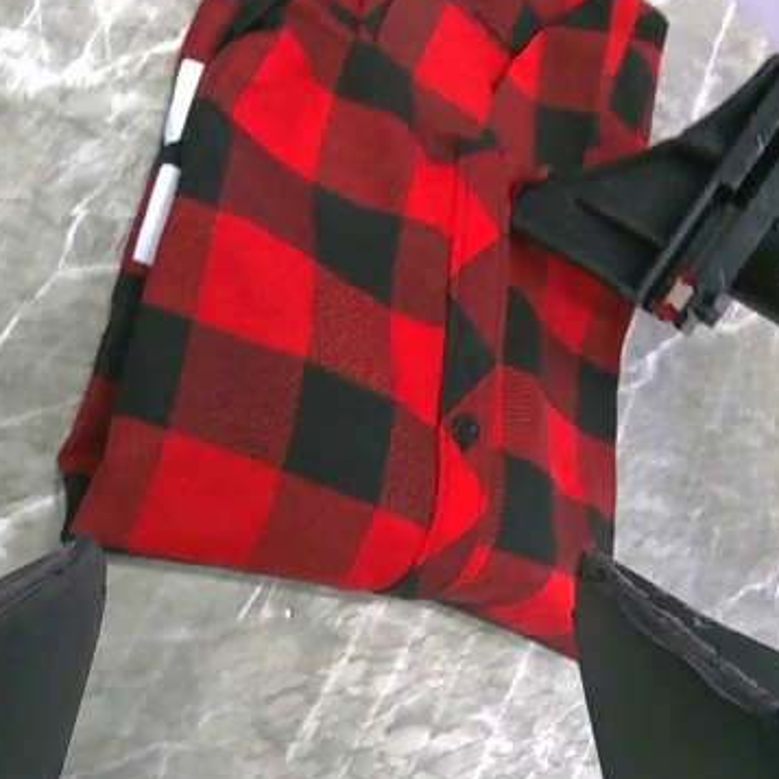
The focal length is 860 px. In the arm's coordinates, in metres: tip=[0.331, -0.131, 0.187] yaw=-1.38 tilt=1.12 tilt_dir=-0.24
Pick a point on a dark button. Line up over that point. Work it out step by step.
Dark button: at (463, 428)
Spot straight below the gripper: (18, 546)
Gap right in the image ≈ 0.141 m
Gap up in the image ≈ 0.045 m
Image right, in the arm's axes = (cos(yaw), sin(yaw)) = (cos(-1.38), sin(-1.38)) = (0.190, -0.982)
Image up, in the arm's axes = (-sin(yaw), cos(yaw)) = (0.982, 0.190)
Move = gap right · image right + gap up · image up = 0.141 · (0.190, -0.982) + 0.045 · (0.982, 0.190) = (0.071, -0.130) m
Goal = tip + move = (0.331, -0.131) + (0.071, -0.130) = (0.402, -0.261) m
Distance to move = √(0.071² + (-0.130)²) = 0.148 m
Already lined up (within 0.02 m)? 0.148 ≥ 0.02, so no
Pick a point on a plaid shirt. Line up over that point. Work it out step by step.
Plaid shirt: at (352, 389)
Spot straight below the gripper: (18, 546)
Gap right in the image ≈ 0.094 m
Gap up in the image ≈ 0.056 m
Image right, in the arm's axes = (cos(yaw), sin(yaw)) = (cos(-1.38), sin(-1.38)) = (0.190, -0.982)
Image up, in the arm's axes = (-sin(yaw), cos(yaw)) = (0.982, 0.190)
Move = gap right · image right + gap up · image up = 0.094 · (0.190, -0.982) + 0.056 · (0.982, 0.190) = (0.073, -0.082) m
Goal = tip + move = (0.331, -0.131) + (0.073, -0.082) = (0.404, -0.213) m
Distance to move = √(0.073² + (-0.082)²) = 0.110 m
Already lined up (within 0.02 m)? 0.110 ≥ 0.02, so no
